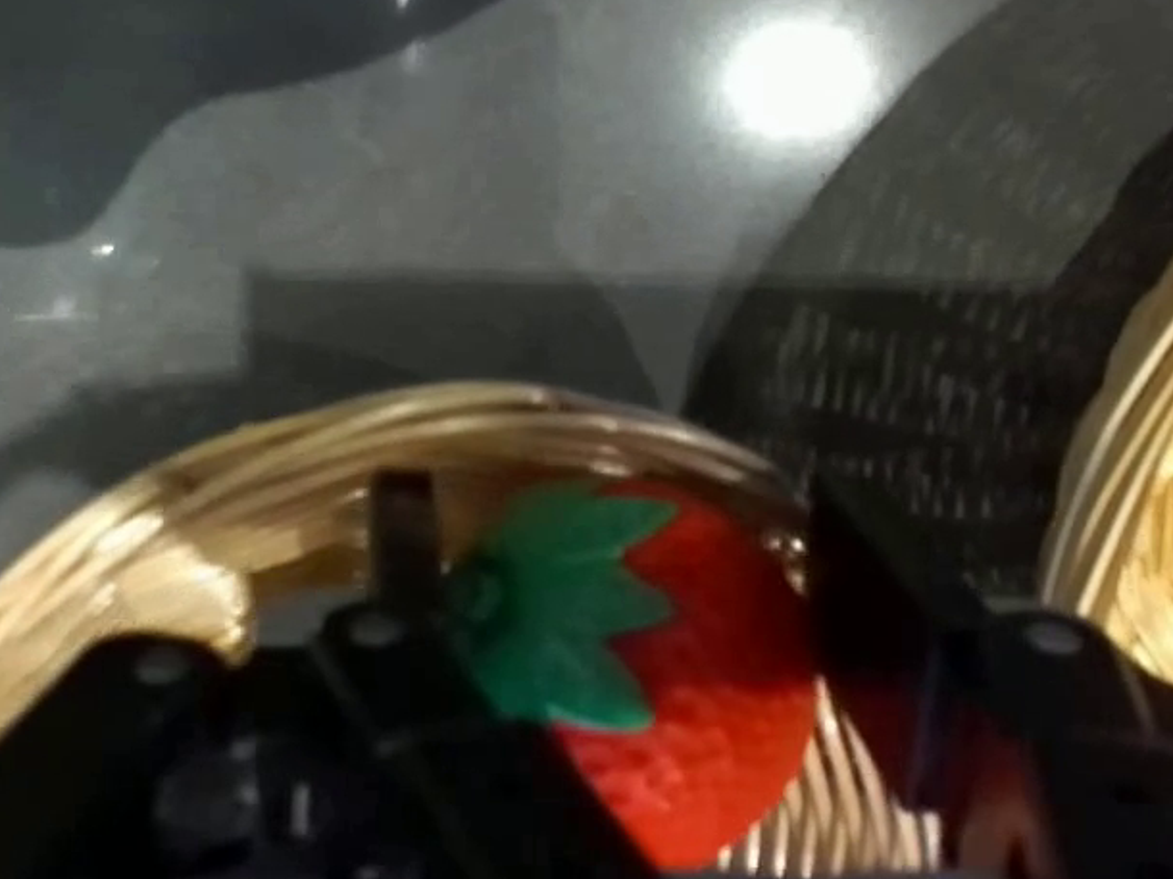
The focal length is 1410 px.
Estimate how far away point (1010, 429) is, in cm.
24.2
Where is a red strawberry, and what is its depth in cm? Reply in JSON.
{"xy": [631, 608], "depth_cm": 14.8}
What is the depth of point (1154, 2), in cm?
22.9
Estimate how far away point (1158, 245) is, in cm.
23.9
